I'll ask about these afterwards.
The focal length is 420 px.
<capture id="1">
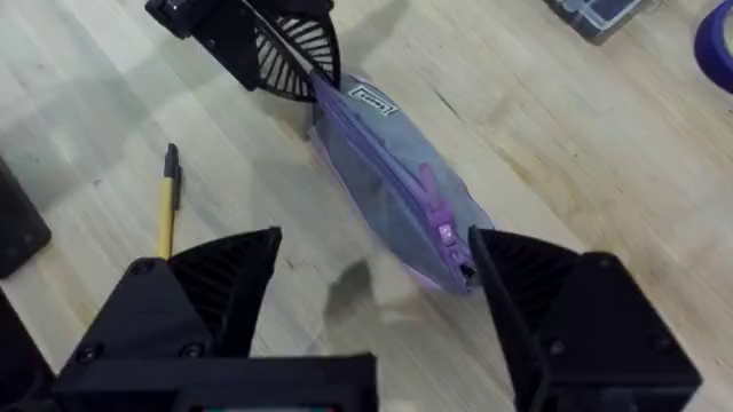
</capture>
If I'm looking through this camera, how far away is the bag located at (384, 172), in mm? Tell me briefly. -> Looks like 295 millimetres.
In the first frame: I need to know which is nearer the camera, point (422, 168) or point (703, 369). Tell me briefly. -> Point (422, 168) is closer.
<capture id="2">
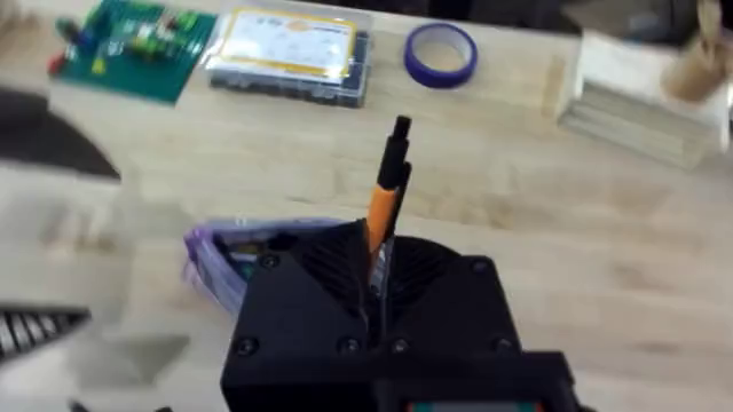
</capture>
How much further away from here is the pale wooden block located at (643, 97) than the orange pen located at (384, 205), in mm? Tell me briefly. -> Approximately 309 millimetres.
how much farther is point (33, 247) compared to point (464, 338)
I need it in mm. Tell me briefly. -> 299 millimetres farther.
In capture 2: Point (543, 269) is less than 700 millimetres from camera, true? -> yes
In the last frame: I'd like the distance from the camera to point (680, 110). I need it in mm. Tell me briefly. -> It's roughly 497 millimetres from the lens.
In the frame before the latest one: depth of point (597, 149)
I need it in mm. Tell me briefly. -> Close to 377 millimetres.
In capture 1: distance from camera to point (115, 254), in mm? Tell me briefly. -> Roughly 410 millimetres.
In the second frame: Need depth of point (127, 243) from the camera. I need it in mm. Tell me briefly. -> It's about 434 millimetres away.
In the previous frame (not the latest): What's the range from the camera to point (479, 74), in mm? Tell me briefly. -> About 399 millimetres.
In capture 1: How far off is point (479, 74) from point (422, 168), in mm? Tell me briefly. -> Around 160 millimetres.
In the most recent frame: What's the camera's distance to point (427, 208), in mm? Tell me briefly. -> Depth: 478 millimetres.
